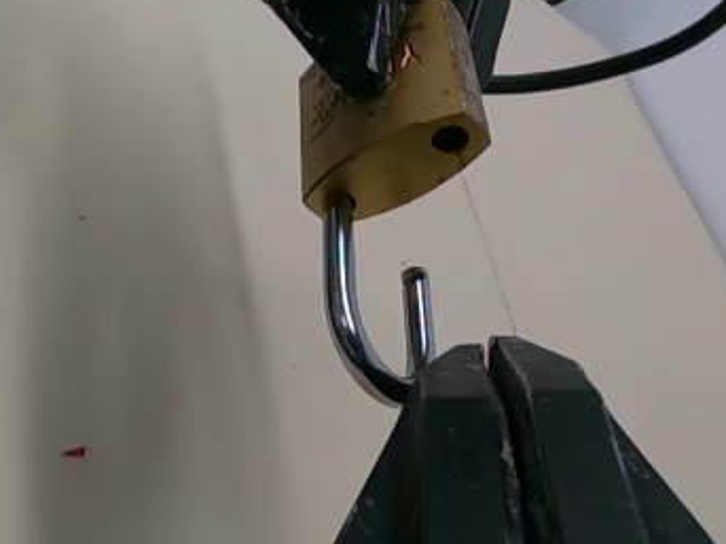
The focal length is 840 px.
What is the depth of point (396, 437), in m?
0.08
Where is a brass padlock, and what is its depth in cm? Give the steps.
Location: (384, 149)
Edges: (302, 172), (474, 62)
Size in the image = √((474 - 302)² + (172 - 62)²) = 204 px
Real size ≈ 3.1 cm
Distance from the camera = focal length · real size / size in the image = 840 · 3.1 / 204 = 12.8 cm
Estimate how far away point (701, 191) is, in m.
0.79
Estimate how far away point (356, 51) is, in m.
0.12
